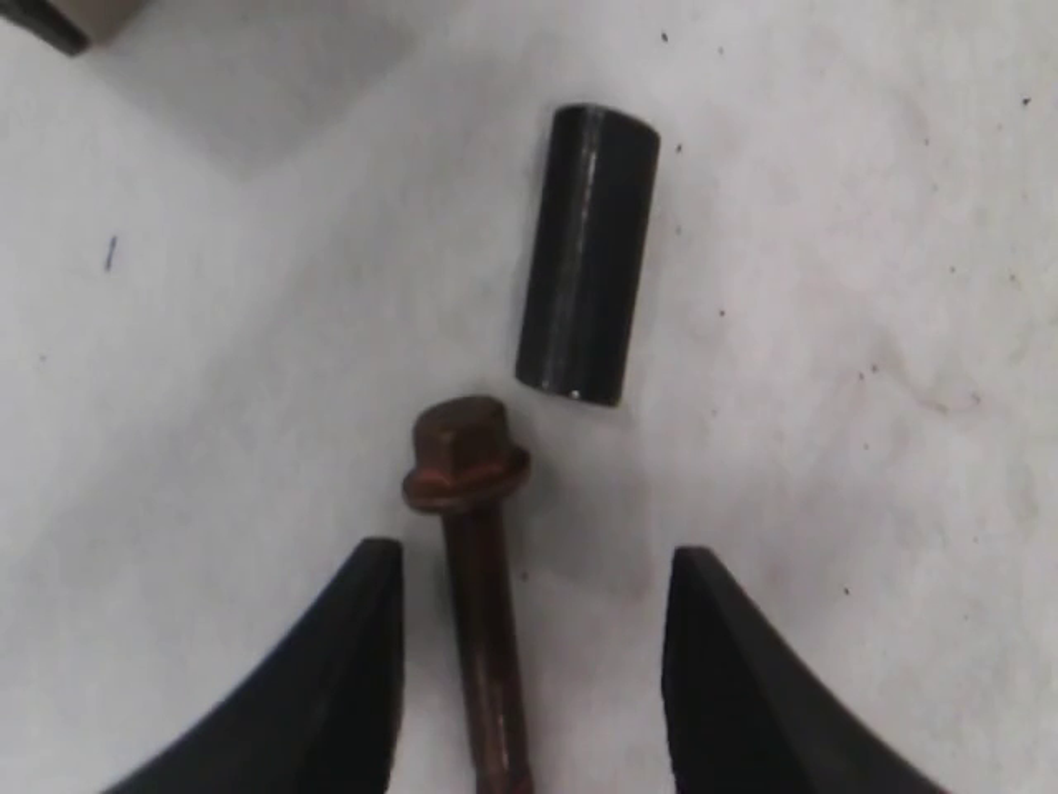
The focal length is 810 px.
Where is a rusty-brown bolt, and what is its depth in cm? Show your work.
Position in the image: (471, 467)
Edges: (466, 397), (468, 730)
Size in the image = √((468 − 466)² + (730 − 397)²) = 333 px
Physical size ≈ 5.1 cm
Depth = focal length × physical size ÷ size in the image = 810 × 5.1 ÷ 333 = 12.4 cm
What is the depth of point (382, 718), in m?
0.111
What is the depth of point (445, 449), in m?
0.113
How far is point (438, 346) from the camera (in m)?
0.123
